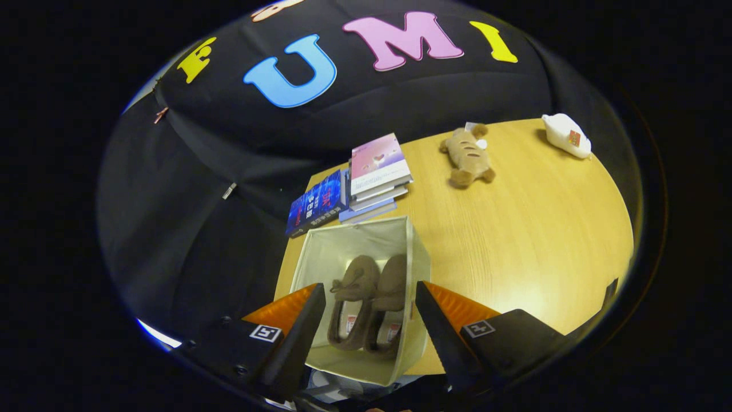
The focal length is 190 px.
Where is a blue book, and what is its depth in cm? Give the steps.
Pixel: (351, 216)
Opposite edges: (339, 219), (396, 204)
Size in the image = sqrt((396 - 339)^2 + (219 - 204)^2) = 59 px
Physical size: about 16.7 cm
Distance from the camera = focal length * physical size / size in the image = 190 * 16.7 / 59 = 53.8 cm
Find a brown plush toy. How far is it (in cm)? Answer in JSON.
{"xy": [469, 156], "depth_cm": 41.0}
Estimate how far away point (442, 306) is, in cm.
10.0
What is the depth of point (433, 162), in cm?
55.5
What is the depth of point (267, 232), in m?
0.93
